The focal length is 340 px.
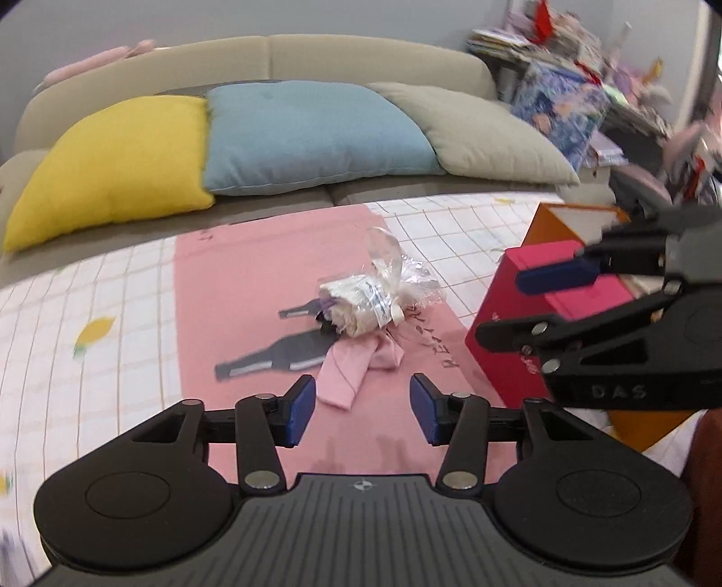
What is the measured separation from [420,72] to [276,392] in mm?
1291

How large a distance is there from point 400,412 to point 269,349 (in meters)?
0.134

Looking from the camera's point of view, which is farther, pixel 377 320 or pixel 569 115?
pixel 569 115

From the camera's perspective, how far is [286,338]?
1.051ft

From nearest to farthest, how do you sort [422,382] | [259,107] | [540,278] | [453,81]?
[422,382]
[540,278]
[259,107]
[453,81]

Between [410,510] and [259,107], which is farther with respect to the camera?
[259,107]

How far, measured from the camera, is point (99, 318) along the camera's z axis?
0.304 meters

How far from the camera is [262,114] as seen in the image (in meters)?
0.511

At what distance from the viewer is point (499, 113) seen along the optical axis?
2.426ft

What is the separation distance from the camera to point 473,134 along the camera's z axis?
59.1cm

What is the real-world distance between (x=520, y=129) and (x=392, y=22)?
859 millimetres

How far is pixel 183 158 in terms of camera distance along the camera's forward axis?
0.433m

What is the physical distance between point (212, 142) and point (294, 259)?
26.7 centimetres

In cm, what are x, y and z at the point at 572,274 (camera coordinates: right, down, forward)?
(11.6, -1.5, 16.0)

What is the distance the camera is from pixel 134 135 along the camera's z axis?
0.431 metres

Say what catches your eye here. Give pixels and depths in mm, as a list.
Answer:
- pink cloth [348,368]: 293 mm
- orange-edged white box [582,226]: 400 mm
- red box [519,307]: 256 mm

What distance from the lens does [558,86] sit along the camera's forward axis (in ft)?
2.427

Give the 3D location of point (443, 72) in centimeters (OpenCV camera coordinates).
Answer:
(32.7, -92.6, 110.8)
